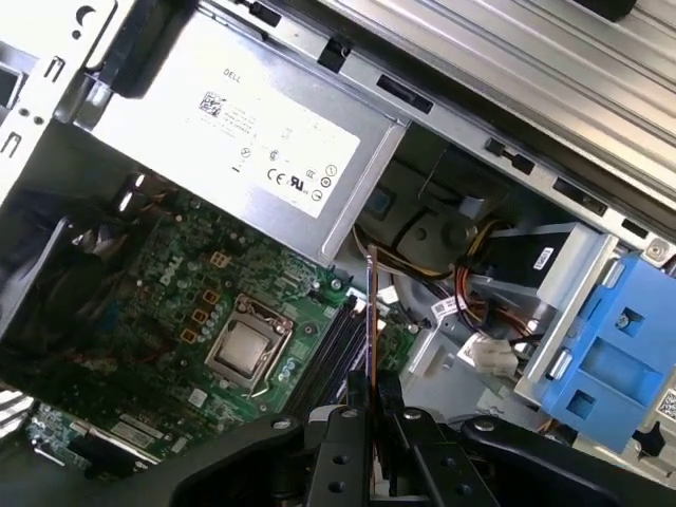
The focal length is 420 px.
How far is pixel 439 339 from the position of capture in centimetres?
34.8

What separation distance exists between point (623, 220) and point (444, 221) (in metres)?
0.167

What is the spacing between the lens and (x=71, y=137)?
0.201 m

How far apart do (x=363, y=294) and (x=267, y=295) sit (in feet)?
0.258

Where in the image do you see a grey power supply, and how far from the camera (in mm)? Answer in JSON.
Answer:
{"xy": [244, 117], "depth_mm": 196}

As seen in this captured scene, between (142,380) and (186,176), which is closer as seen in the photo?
(186,176)

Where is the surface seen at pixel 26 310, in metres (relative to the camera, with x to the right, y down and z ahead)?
(-0.156, 0.026, 0.207)

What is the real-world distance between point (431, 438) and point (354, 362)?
230mm

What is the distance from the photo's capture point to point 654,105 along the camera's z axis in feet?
1.154

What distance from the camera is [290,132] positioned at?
196mm

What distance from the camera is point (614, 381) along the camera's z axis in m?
0.193

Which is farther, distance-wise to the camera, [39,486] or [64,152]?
[39,486]

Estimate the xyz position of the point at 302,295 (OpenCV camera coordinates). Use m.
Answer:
(-0.029, 0.030, 0.342)

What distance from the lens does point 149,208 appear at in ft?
0.987

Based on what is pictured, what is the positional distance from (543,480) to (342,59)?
17.4cm

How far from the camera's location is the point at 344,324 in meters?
0.336

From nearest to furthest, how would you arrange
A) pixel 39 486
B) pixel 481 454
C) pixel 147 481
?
pixel 147 481
pixel 481 454
pixel 39 486

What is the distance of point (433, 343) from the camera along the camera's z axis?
34.9 centimetres
